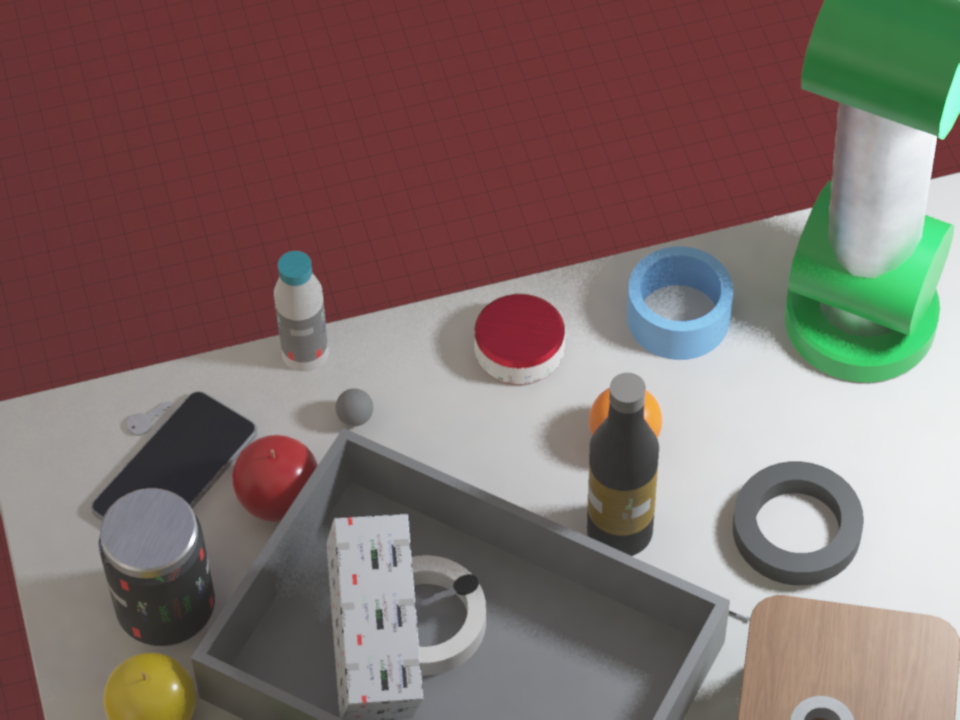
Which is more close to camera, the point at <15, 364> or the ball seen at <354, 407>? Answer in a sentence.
Between the ball seen at <354, 407> and the point at <15, 364>, the nearer to the camera turns out to be the ball seen at <354, 407>.

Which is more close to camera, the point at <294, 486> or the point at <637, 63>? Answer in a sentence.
Between the point at <637, 63> and the point at <294, 486>, the nearer to the camera turns out to be the point at <294, 486>.

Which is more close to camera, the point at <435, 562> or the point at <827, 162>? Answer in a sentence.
Between the point at <827, 162> and the point at <435, 562>, the nearer to the camera turns out to be the point at <435, 562>.

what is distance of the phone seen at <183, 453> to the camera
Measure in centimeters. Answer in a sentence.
The camera depth at the phone seen at <183, 453> is 246 centimetres.

